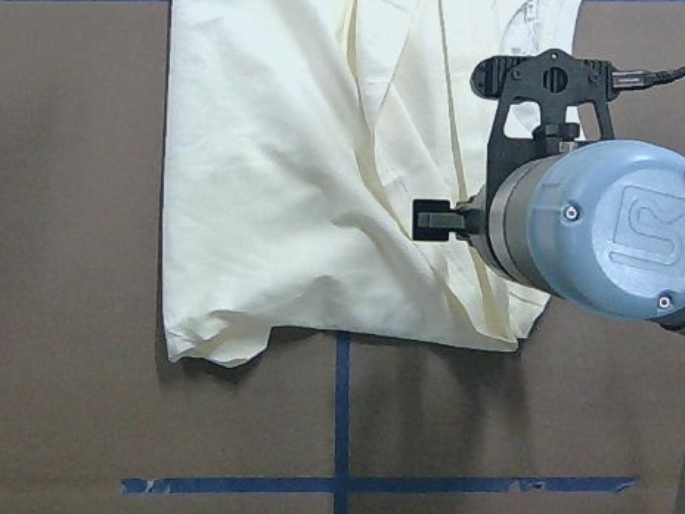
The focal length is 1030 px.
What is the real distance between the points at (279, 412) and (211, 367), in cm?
6.3
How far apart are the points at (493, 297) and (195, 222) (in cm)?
23.8
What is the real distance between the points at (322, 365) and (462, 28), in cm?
30.1
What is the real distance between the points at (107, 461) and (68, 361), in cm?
8.2
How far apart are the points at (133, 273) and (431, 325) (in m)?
0.237
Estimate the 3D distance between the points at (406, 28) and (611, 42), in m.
0.179
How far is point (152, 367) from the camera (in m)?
0.789
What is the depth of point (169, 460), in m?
0.763
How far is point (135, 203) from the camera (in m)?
0.831
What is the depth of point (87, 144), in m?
0.851
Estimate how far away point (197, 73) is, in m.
0.856
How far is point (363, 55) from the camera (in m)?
0.846
